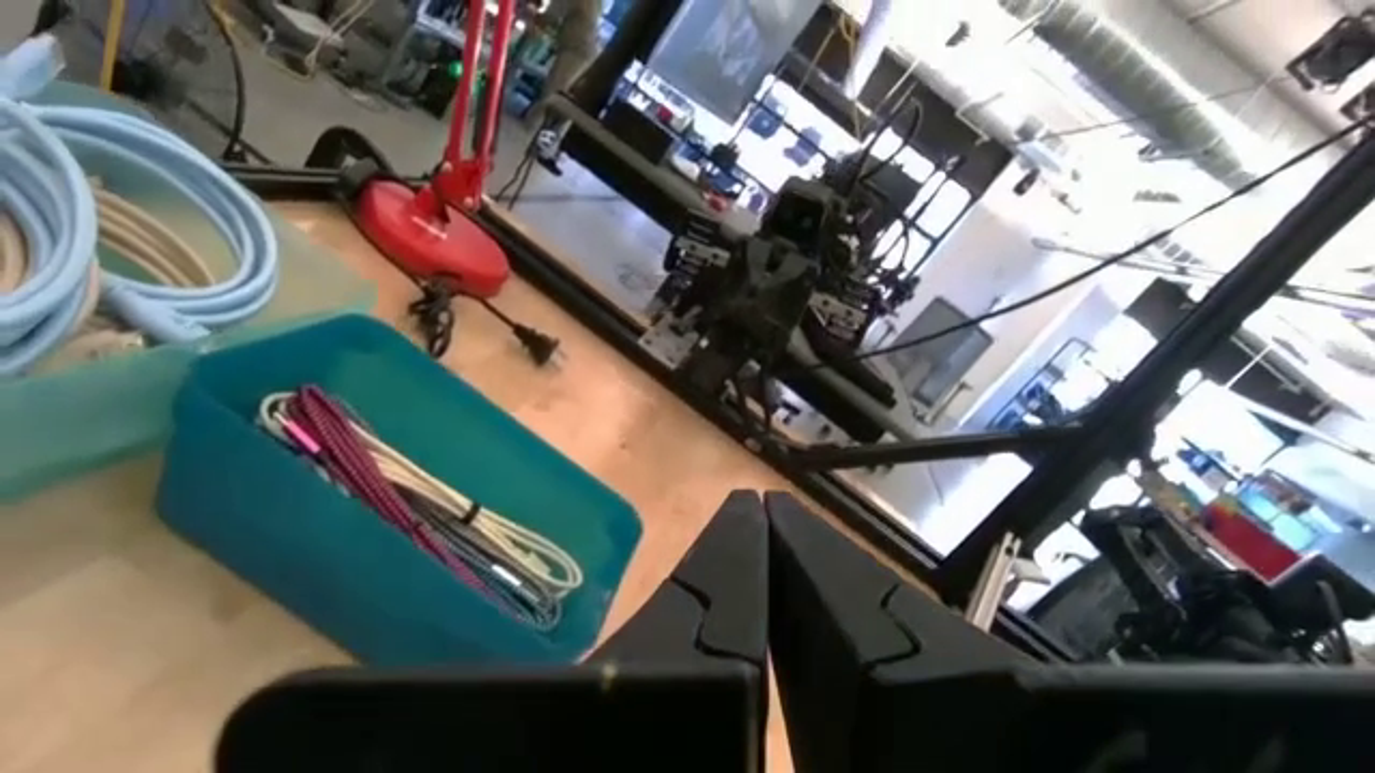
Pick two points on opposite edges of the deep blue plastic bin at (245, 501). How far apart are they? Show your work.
Real span ≈ 13.7 cm
Edge pixels: (310, 624), (473, 390)
Span in pixels = √((473 - 310)² + (624 - 390)²) = 285 px
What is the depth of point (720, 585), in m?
0.074
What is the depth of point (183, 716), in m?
0.220
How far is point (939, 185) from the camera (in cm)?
453.7
